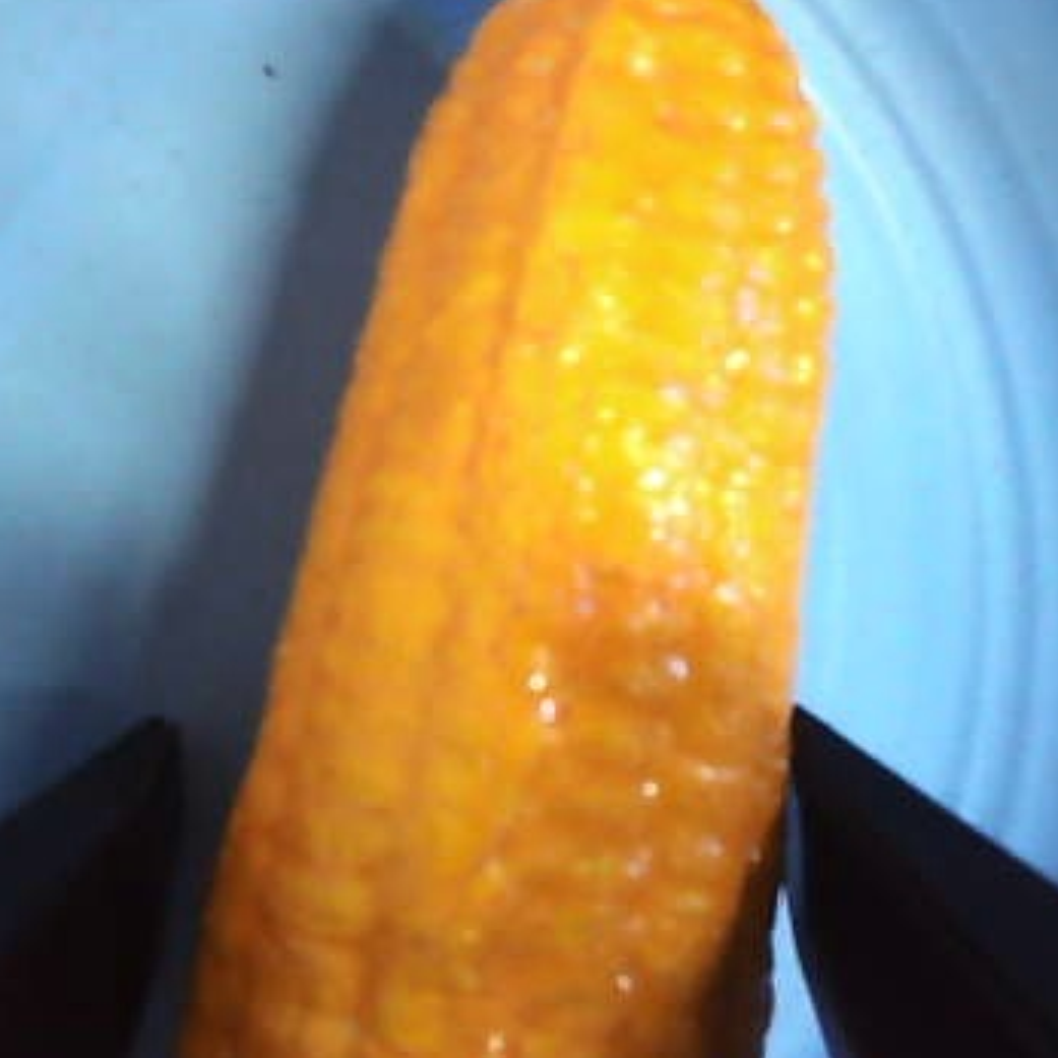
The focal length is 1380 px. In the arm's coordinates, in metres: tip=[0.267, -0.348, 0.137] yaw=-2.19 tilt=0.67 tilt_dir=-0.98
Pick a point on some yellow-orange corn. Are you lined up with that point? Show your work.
Yellow-orange corn: pixel (489, 919)
Going straight down, the gripper lands at: (491, 751)
Gap right in the image ~ -0.008 m
Gap up in the image ~ -0.012 m
Image right, in the arm's axes = (cos(yaw), sin(yaw)) = (cos(-2.19), sin(-2.19)) = (-0.580, -0.814)
Image up, in the arm's axes = (-sin(yaw), cos(yaw)) = (0.814, -0.580)
Move = gap right * image right + gap up * image up = -0.008 * (-0.580, -0.814) + (-0.012) * (0.814, -0.580) = (-0.005, 0.013) m
Goal = tip + move = (0.267, -0.348) + (-0.005, 0.013) = (0.262, -0.335) m
Length of the move = sqrt((-0.005)**2 + 0.013**2) = 0.014 m
Lined up (within 0.02 m)? 0.014 < 0.02, so yes
